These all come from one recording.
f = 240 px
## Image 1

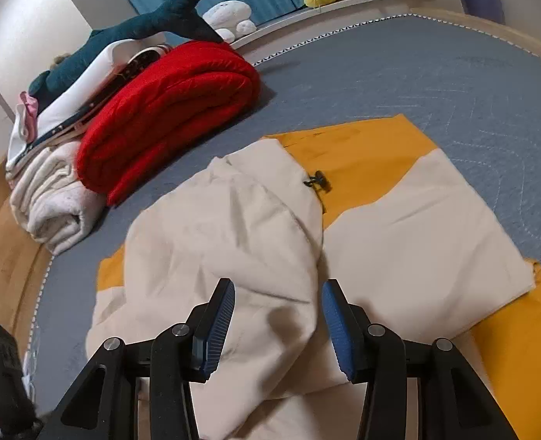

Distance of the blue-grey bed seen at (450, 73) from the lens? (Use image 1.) 29.8 centimeters
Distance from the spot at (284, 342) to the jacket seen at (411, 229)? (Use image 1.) 13.9 centimeters
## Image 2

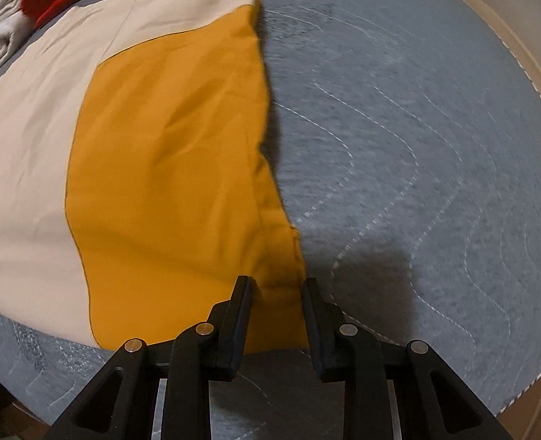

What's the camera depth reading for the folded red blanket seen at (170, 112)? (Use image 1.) 47.4 centimeters
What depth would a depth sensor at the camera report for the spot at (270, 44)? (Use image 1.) 80.1 centimeters
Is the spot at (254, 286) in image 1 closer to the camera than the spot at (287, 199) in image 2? no
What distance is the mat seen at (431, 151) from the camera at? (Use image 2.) 14.5 centimeters
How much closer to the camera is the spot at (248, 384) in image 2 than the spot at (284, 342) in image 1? 3.3 centimeters
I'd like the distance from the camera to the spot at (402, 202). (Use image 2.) 13.7 centimeters
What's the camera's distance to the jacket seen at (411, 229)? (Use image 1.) 18.1 centimeters
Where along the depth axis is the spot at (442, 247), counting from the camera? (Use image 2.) 12.9 centimeters
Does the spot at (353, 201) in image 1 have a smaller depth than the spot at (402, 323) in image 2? no
